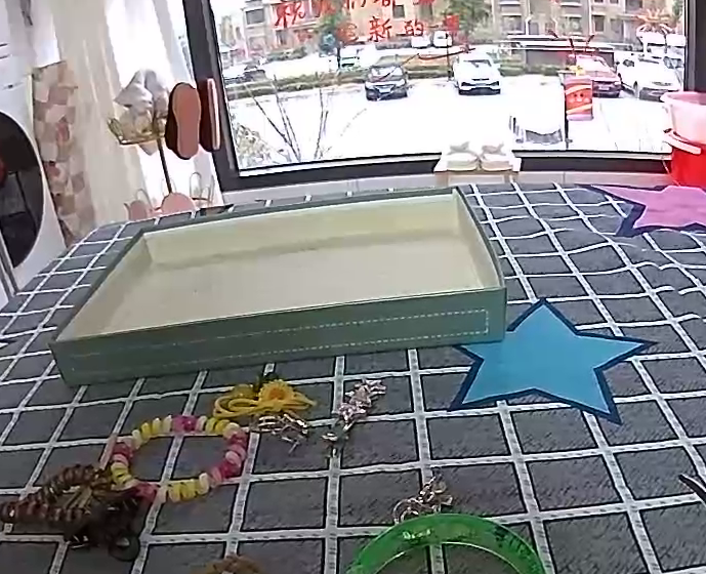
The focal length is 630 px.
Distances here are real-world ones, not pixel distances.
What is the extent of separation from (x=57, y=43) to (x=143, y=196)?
2.174 feet

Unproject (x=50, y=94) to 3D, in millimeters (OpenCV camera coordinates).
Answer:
(-968, -662, 1822)

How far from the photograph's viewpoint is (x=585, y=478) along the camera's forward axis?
0.258 m

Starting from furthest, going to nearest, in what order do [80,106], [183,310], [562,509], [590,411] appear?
[80,106], [183,310], [590,411], [562,509]

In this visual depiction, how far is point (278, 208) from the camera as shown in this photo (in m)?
0.571

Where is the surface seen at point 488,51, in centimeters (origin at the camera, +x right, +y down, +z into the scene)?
(45.5, -84.2, 207.9)

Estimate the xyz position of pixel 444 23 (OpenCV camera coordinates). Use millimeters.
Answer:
(300, -933, 2054)

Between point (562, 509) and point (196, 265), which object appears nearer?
point (562, 509)

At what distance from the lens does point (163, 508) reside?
0.273 metres

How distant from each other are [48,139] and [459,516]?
2023 millimetres

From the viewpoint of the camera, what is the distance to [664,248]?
0.479 meters

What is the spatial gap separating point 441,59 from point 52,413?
202.5cm

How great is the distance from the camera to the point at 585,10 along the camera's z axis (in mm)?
1953

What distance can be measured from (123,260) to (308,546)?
0.350 metres

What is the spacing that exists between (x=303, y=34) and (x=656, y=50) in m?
1.236

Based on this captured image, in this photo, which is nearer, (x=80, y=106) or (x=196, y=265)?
(x=196, y=265)

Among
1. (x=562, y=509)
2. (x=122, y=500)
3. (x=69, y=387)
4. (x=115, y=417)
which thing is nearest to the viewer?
(x=562, y=509)

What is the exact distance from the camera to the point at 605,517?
23.5 centimetres

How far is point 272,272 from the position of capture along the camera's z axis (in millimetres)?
499

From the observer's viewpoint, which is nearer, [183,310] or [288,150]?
[183,310]

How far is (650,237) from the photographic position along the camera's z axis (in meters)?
0.498

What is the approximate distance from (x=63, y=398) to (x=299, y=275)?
200mm

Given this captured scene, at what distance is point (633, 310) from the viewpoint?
0.390 meters
